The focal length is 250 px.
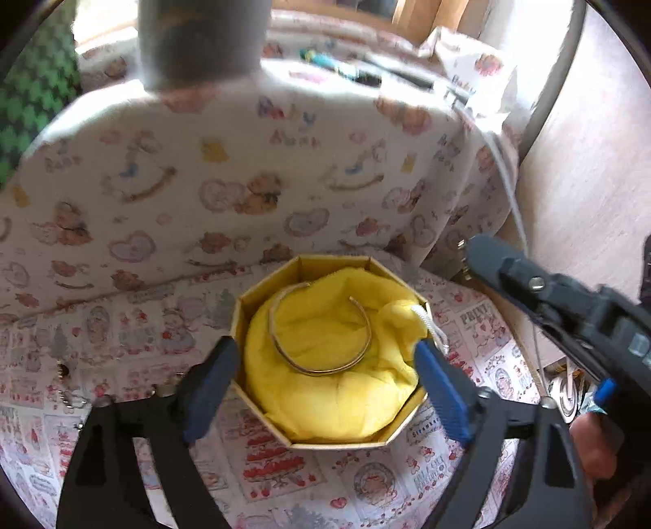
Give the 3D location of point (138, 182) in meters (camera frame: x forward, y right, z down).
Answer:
(0.102, -0.100, -0.049)

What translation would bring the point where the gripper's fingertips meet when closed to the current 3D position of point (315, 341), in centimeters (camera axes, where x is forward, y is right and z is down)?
(2.7, -0.6, 1.0)

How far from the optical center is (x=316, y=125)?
0.114 m

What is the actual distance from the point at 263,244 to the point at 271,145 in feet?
0.294

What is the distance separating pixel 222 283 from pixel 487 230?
0.947 feet

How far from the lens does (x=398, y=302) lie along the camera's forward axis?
14.4 cm

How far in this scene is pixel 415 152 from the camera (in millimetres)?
157

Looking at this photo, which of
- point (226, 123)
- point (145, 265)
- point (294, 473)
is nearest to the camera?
point (226, 123)

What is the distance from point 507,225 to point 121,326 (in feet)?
1.270

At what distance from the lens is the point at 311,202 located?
0.171 metres

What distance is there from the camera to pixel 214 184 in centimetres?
12.8

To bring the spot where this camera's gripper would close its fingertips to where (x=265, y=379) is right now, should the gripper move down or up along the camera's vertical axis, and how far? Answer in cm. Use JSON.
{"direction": "down", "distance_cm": 2.7}

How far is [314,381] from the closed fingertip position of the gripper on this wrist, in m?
0.035

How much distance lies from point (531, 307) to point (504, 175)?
0.350 feet

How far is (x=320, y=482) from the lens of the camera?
0.116 m

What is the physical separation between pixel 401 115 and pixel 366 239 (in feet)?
0.425

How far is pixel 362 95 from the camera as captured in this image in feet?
0.367

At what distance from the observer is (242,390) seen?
119 millimetres

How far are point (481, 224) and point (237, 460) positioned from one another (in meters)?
0.337

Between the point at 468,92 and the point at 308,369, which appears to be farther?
the point at 468,92

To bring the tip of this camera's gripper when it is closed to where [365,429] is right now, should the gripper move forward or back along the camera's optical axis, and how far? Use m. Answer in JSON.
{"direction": "back", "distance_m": 0.018}

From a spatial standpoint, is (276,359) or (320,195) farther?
(320,195)

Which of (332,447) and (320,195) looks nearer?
(332,447)

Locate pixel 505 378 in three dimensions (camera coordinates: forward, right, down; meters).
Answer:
(0.196, 0.192, 0.113)

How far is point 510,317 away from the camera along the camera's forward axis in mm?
242

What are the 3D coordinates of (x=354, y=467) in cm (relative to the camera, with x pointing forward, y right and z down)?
(12.4, 2.0, 12.6)

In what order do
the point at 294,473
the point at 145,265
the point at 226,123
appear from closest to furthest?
the point at 226,123, the point at 294,473, the point at 145,265
